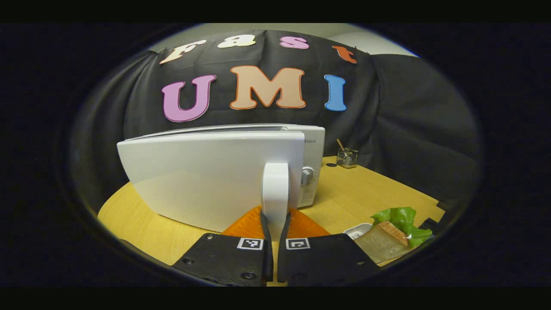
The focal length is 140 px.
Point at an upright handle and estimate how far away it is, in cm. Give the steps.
Position in the image: (275, 189)
Opposite edges: (261, 201), (288, 202)
Size in the image = √((288 − 261)² + (202 − 201)²) = 27 px
True size ≈ 2.4 cm
Depth = focal length × true size / size in the image = 140 × 2.4 / 27 = 12.4 cm
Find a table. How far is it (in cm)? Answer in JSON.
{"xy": [369, 193], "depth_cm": 35.9}
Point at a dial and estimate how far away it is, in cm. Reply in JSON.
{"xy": [306, 175], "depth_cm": 25.8}
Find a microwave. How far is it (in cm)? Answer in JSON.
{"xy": [312, 142], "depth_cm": 24.6}
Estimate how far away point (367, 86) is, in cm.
57.4
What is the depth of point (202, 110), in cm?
52.9
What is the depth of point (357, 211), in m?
0.287
